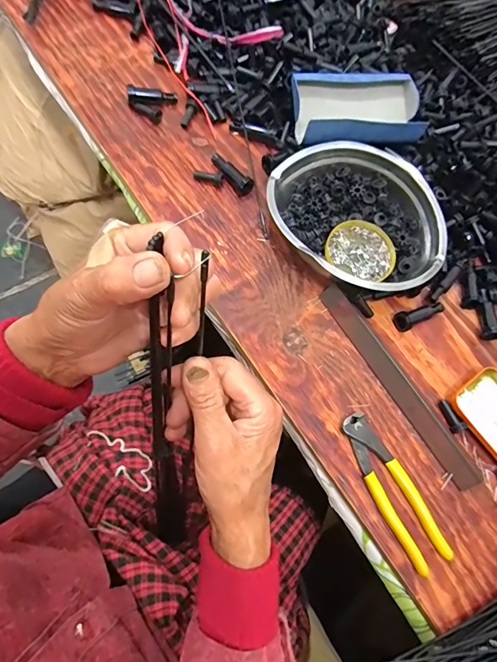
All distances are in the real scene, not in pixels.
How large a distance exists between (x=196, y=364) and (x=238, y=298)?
0.787 ft

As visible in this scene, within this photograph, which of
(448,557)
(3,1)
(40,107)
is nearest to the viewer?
(448,557)

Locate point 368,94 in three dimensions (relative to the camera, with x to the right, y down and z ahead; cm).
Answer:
(16.4, -32.5, 57.8)

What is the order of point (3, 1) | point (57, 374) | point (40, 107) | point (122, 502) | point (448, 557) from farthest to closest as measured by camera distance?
point (40, 107), point (3, 1), point (122, 502), point (448, 557), point (57, 374)

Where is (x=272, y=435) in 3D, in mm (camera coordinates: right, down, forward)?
(17, 71, 288)

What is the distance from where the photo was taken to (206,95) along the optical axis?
59.9 centimetres

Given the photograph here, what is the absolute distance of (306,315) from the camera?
1.660 ft

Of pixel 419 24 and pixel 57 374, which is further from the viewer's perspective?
pixel 419 24

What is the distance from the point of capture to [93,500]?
52.5cm

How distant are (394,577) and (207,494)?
28.7 cm

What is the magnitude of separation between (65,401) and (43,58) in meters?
0.549

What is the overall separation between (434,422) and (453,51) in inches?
22.43

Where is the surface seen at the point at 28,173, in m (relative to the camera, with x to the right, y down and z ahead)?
(-0.492, -0.352, 0.952)

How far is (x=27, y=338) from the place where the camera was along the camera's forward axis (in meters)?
0.264

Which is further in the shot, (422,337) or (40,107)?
(40,107)

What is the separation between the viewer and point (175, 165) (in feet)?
1.843

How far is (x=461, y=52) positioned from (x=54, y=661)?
0.854 metres

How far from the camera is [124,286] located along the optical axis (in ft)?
0.681

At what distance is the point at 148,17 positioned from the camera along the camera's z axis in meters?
0.643

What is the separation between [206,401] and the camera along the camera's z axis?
276 millimetres

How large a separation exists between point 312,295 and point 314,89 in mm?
280

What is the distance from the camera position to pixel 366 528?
44.0cm
